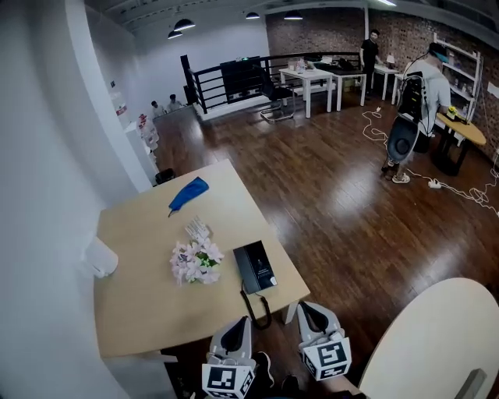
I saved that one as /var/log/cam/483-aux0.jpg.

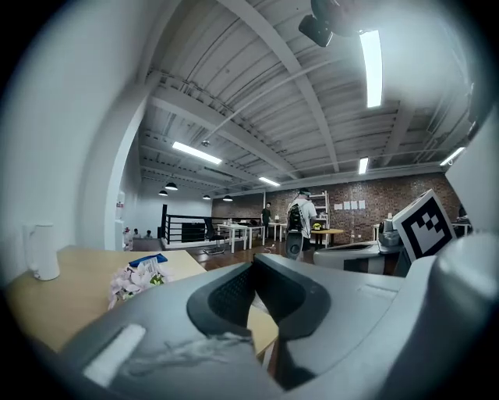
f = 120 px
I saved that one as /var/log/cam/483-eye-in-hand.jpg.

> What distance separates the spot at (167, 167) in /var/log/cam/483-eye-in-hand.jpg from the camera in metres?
~4.18 meters
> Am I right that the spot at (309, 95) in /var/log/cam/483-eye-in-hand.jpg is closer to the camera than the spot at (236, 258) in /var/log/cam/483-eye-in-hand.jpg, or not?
Yep
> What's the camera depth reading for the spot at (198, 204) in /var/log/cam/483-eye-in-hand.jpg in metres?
~5.32 meters
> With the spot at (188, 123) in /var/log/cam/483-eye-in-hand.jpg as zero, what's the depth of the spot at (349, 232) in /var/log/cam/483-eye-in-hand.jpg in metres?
~1.18 meters
